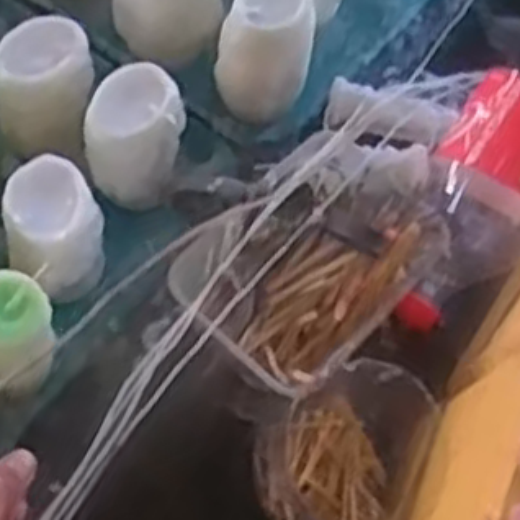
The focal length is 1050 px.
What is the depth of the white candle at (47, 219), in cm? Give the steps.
Endpoints: (42, 154), (65, 303)
Real size ~ 10.5 cm
Apparent size = sqrt((65 - 42)**2 + (303 - 154)**2) = 151 px
Distance = focal length * real size / apparent size = 1050 * 10.5 / 151 = 73.0 cm
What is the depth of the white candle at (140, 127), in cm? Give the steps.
Endpoints: (136, 62), (136, 210)
Real size ~ 10.9 cm
Apparent size = 210 - 62 = 148 px
Distance = focal length * real size / apparent size = 1050 * 10.9 / 148 = 77.3 cm
